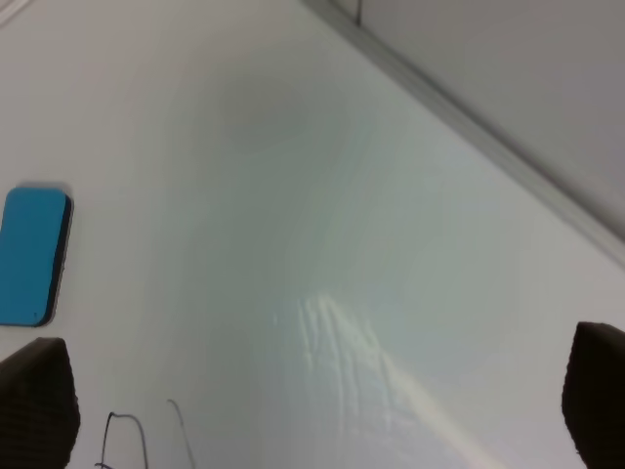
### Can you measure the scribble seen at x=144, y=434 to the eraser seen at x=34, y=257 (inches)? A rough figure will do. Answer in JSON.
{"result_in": 7}

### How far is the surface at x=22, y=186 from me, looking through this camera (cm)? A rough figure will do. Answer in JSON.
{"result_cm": 51}

